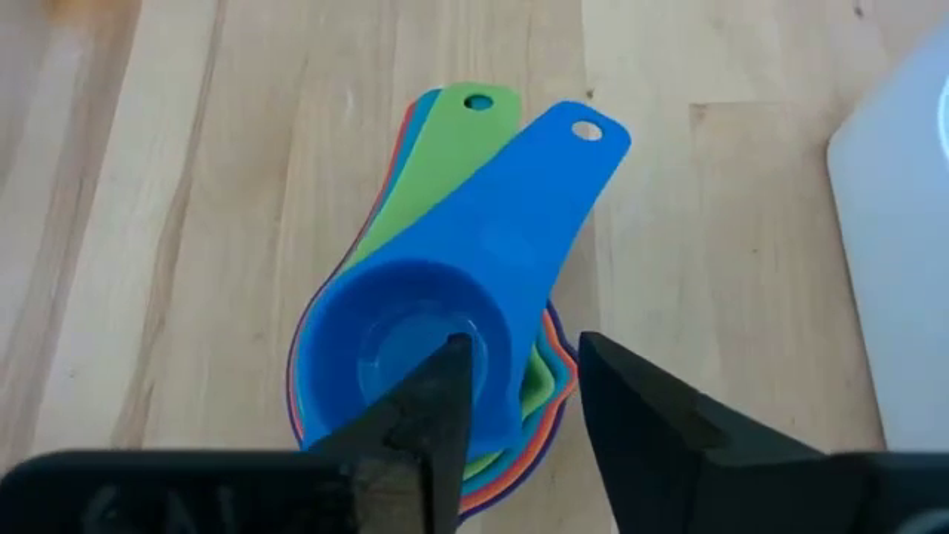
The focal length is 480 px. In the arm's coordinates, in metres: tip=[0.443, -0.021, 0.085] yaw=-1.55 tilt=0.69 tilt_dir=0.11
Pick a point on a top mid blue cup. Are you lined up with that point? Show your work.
Top mid blue cup: at (447, 318)
Going straight down, the gripper lands at: (522, 359)
Error right in the image ~ -0.021 m
Error up in the image ~ 0.011 m
Image right, in the arm's axes = (cos(yaw), sin(yaw)) = (cos(-1.55), sin(-1.55)) = (0.021, -1.000)
Image up, in the arm's axes = (-sin(yaw), cos(yaw)) = (1.000, 0.021)
Move = error right * image right + error up * image up = -0.021 * (0.021, -1.000) + 0.011 * (1.000, 0.021) = (0.011, 0.021) m
Target = tip + move = (0.443, -0.021) + (0.011, 0.021) = (0.454, 0.000) m
Distance to move = sqrt(0.011**2 + 0.021**2) = 0.024 m
Lined up (within 0.02 m)? 0.024 >= 0.02, so no
